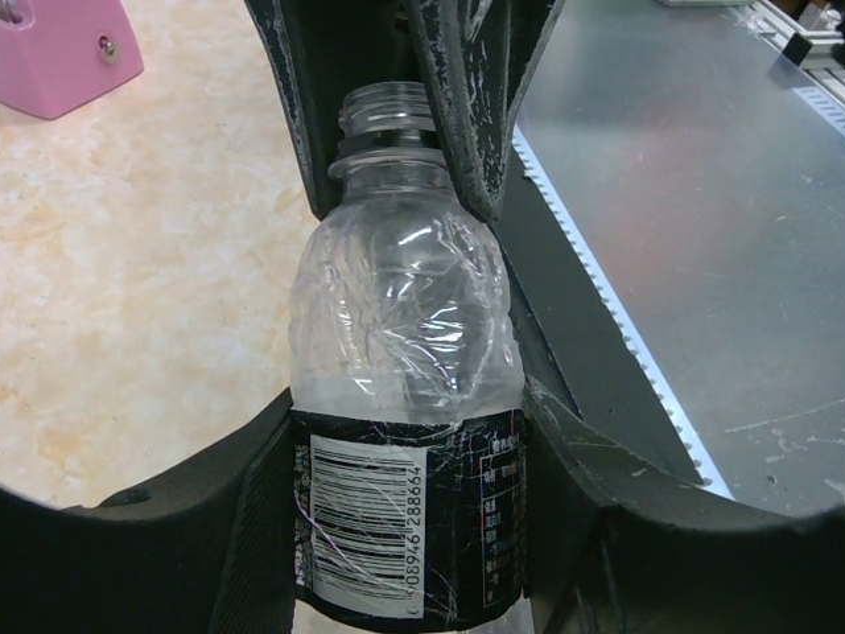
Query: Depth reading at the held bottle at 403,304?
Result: approximately 4.3 in
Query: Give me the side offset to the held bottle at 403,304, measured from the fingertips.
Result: left by 0.1 in
